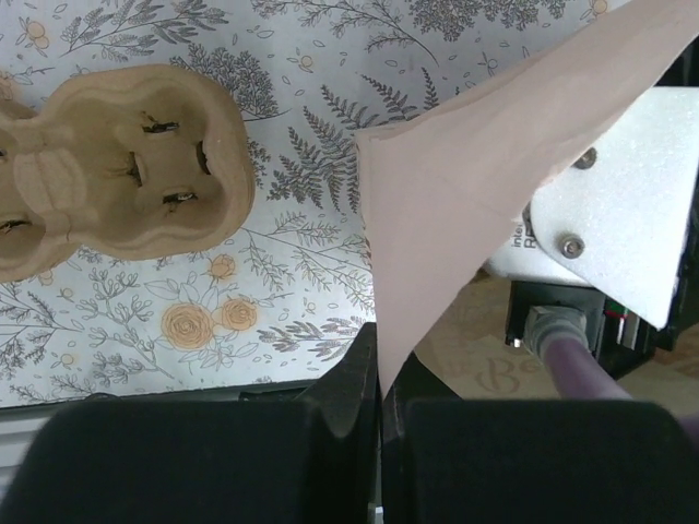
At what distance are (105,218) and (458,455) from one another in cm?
30.8

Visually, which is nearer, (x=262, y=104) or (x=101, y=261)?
(x=262, y=104)

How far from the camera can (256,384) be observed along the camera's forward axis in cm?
39.0

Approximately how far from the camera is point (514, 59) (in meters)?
0.329

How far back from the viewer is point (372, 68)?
331 mm

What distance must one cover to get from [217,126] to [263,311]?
0.155 m

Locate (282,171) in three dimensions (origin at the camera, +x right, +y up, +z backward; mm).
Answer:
(-48, 66, -348)

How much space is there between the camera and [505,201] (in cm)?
10.7

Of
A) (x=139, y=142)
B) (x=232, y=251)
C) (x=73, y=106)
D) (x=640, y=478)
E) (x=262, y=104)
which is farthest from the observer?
(x=232, y=251)

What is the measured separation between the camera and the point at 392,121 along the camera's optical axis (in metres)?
0.340

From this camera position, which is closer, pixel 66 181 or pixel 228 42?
pixel 66 181

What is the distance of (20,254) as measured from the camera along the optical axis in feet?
0.967

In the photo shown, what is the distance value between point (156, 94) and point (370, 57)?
0.143 meters

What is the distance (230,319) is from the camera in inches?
14.80

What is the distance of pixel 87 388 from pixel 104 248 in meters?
0.162

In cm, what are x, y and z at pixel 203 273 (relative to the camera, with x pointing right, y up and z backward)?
(-10.9, -0.9, -36.7)

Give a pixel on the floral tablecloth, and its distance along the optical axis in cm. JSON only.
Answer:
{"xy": [287, 66], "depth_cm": 33.0}

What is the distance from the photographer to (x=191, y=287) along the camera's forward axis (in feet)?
1.212
